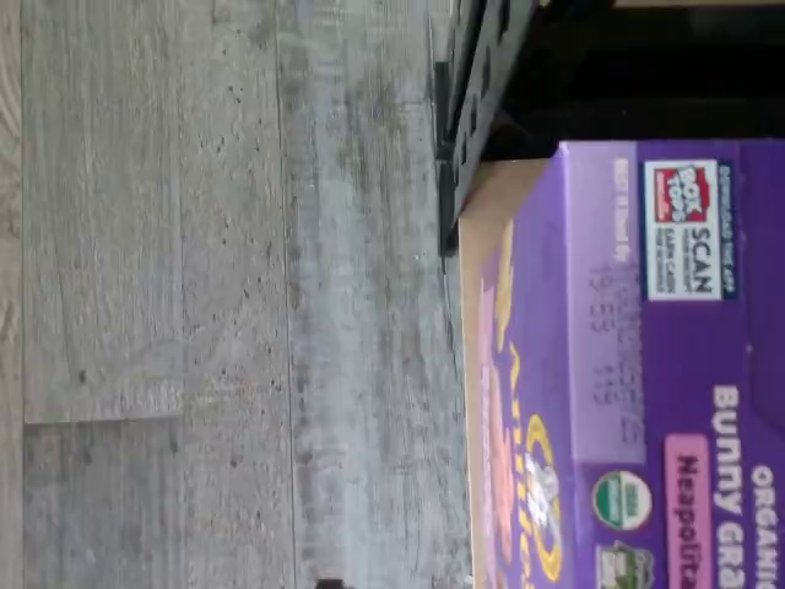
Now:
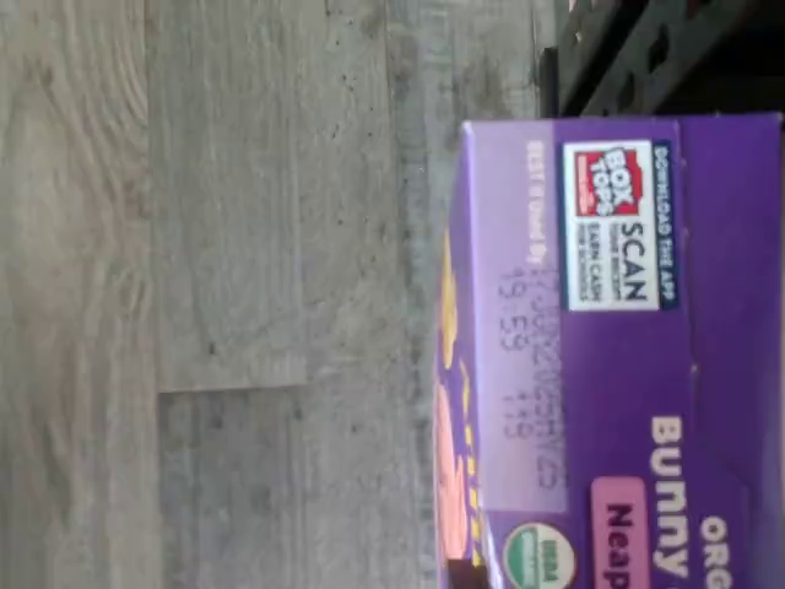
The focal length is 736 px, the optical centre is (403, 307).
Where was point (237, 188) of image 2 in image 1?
[113, 204]
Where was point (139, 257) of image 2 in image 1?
[6, 277]
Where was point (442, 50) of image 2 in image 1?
[334, 62]
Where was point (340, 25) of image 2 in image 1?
[227, 33]
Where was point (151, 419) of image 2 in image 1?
[15, 451]
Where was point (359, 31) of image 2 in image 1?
[248, 40]
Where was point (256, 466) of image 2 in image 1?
[127, 503]
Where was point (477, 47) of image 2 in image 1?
[372, 59]
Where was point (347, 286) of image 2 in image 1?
[230, 309]
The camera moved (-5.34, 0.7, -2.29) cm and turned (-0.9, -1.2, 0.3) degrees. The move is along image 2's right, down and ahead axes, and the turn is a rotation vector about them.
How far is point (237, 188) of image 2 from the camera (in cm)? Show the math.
Same point in image 1: (113, 204)
Lens distortion: small
With the camera's turn undone = (113, 204) rotated by (0.9, 1.2, -0.3) degrees = (129, 195)
Disparity in x = 129 - 237 = -108 px
Pixels from centre = 129 - 403 = -274 px
Depth = (focal length × move right - pixels from centre × move ahead) / disparity = (736 × (-5.34) - (-274) × (-2.29)) / (-108) = (-3930.24 - 627.46) / (-108) = -4557.7 / (-108) = 42.2 cm
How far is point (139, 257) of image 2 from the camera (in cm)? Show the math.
Same point in image 1: (6, 277)
Lens distortion: small
With the camera's turn undone = (6, 277) rotated by (0.9, 1.2, -0.3) degrees = (25, 268)
Disparity in x = 25 - 139 = -114 px
Pixels from centre = 25 - 403 = -378 px
Depth = (focal length × move right - pixels from centre × move ahead) / disparity = (736 × (-5.34) - (-378) × (-2.29)) / (-114) = (-3930.24 - 865.62) / (-114) = -4795.86 / (-114) = 42.1 cm
